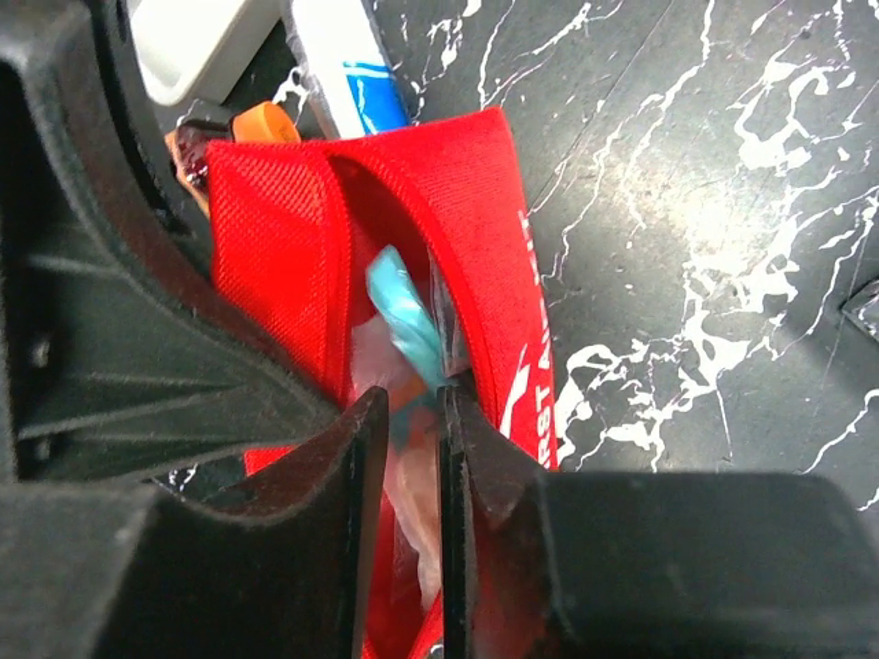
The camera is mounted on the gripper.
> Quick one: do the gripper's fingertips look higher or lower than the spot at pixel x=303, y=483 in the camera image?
In the camera image, the gripper's fingertips appear higher than the spot at pixel x=303, y=483.
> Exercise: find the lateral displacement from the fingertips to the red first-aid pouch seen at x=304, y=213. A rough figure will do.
It's 2 cm to the left.
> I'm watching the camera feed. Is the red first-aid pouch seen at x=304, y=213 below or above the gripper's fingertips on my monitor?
The red first-aid pouch seen at x=304, y=213 appears above the gripper's fingertips in the image.
